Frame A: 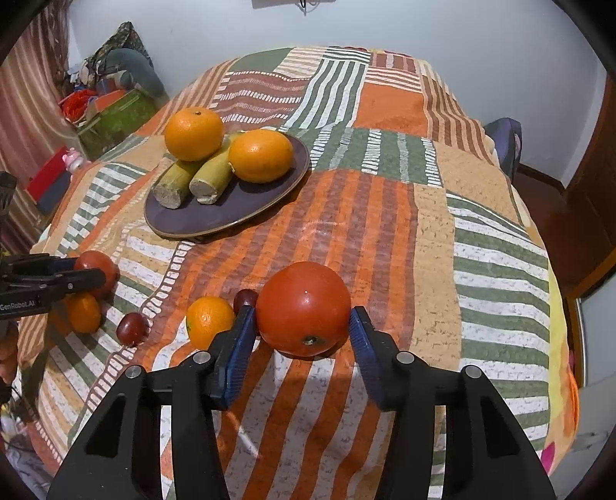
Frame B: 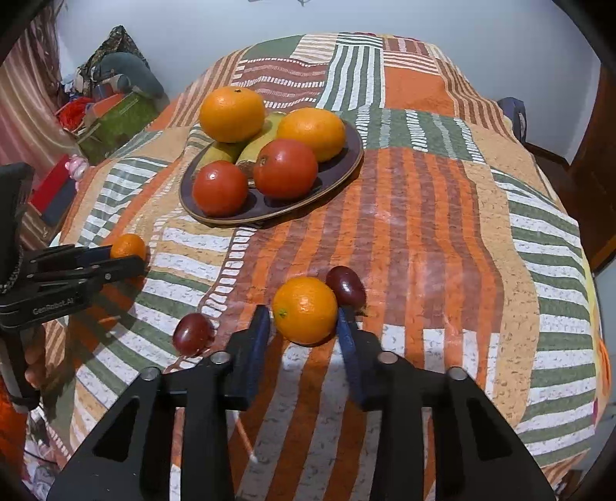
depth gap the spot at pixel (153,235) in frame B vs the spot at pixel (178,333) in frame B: 3 in
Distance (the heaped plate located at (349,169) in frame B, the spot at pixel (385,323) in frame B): 5 in
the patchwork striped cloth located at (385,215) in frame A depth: 7 in
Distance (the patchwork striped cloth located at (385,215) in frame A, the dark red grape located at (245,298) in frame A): 5 in
